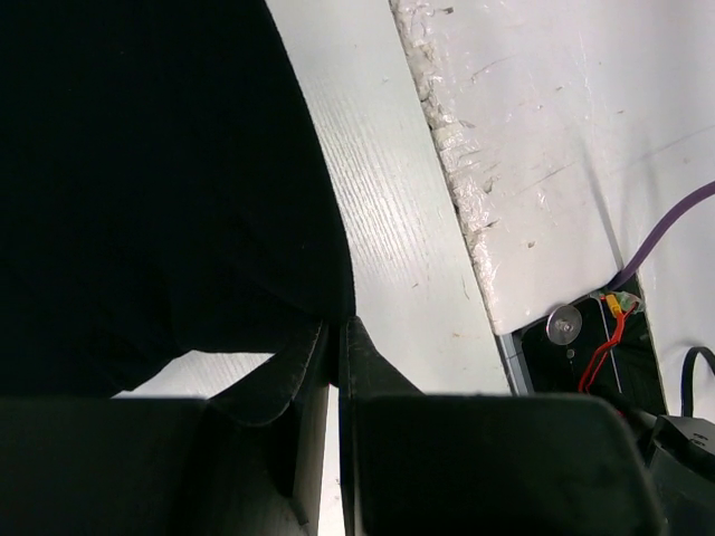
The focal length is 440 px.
Prompt: Looking at this photo, is the spot at (148, 149) or the spot at (448, 87) farther from where the picture was taken?
Response: spot at (448, 87)

Prompt: Verify: the spot at (198, 165) has smaller depth from the camera than the spot at (217, 377). Write 1 for yes and 0 for no.
Response: 1

Prompt: how far away is the spot at (450, 162) from the camera in this shot
[centimetres] Digits only.
Response: 27.6

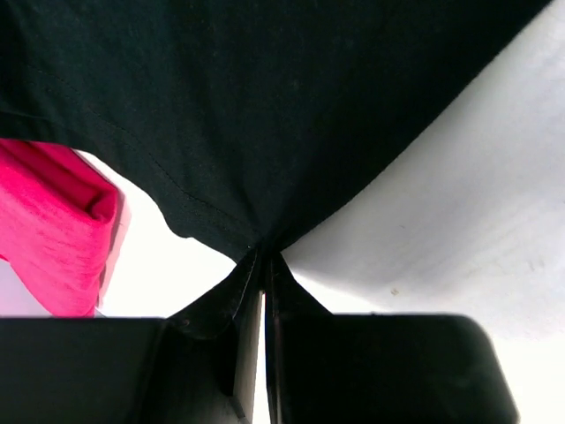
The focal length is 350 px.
Prompt: Looking at this photo, is the spot at (374, 187) or the spot at (33, 384) farther from where the picture was taken?
Response: spot at (374, 187)

Prompt: how far away is the spot at (500, 279) from the camera in this shot
[centimetres] Digits only.
Response: 10.1

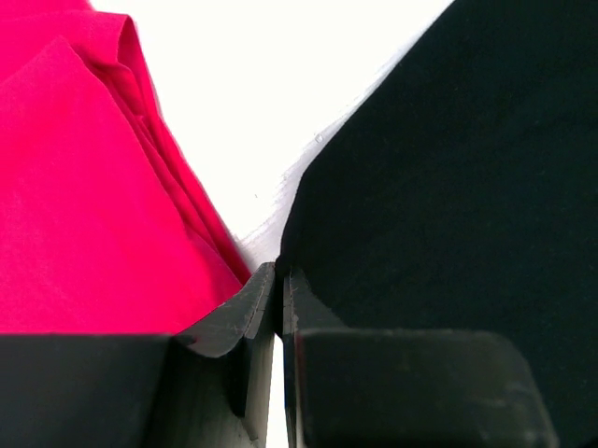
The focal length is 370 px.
Prompt: Looking at this photo, is the spot at (376, 324) or the spot at (502, 45) farther from where the picture was taken?
Response: spot at (376, 324)

Prompt: how far away is the spot at (549, 303) from the camera in this shot
[centimetres] Digits only.
Response: 22.2

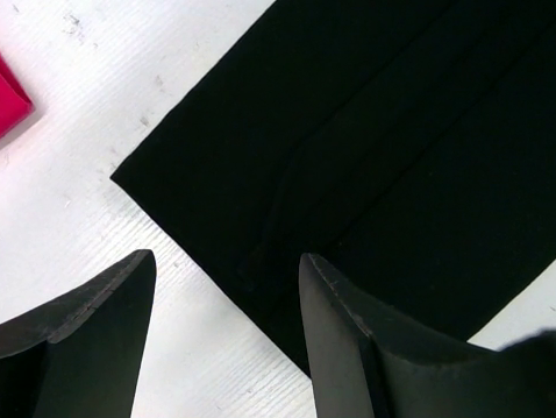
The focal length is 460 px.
Prompt: how far away is the spot at (290, 236) from the camera in this shot
[centimetres] Digits only.
Response: 30.9

